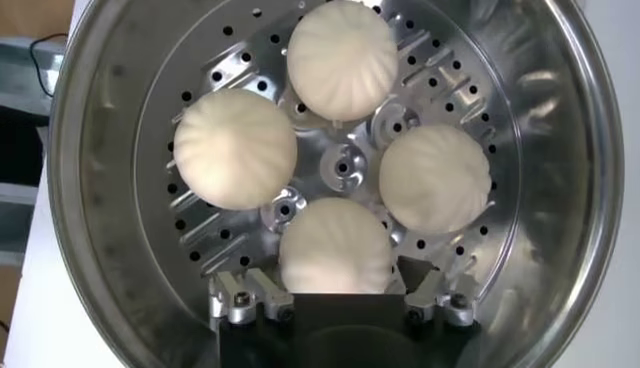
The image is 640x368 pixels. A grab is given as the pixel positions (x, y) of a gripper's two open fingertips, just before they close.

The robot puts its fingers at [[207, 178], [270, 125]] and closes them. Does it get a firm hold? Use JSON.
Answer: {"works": false, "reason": "too_narrow"}

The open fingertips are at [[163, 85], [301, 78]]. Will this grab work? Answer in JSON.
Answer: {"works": false, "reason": "slips"}

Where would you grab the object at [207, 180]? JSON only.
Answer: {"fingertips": [[189, 202], [288, 103]]}

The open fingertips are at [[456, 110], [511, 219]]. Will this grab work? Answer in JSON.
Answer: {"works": false, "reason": "slips"}

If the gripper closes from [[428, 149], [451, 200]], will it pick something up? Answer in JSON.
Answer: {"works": false, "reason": "too_narrow"}

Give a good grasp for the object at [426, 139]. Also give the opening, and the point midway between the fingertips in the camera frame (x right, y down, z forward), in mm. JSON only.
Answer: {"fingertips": [[422, 116], [434, 246]], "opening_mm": 90, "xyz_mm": [72, -4, 228]}

